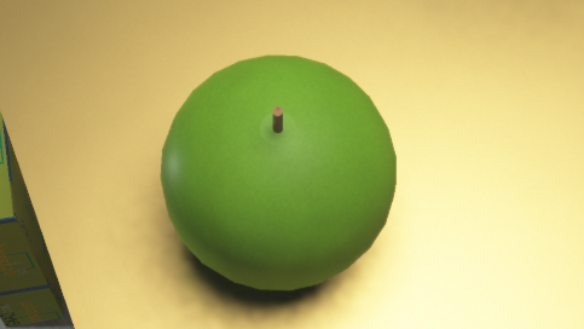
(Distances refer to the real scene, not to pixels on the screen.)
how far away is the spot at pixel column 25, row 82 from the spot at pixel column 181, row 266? About 7.2 centimetres
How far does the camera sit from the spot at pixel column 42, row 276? About 93.6 centimetres
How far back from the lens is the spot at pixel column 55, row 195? About 41.4 centimetres
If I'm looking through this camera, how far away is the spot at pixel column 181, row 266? About 40.6 centimetres
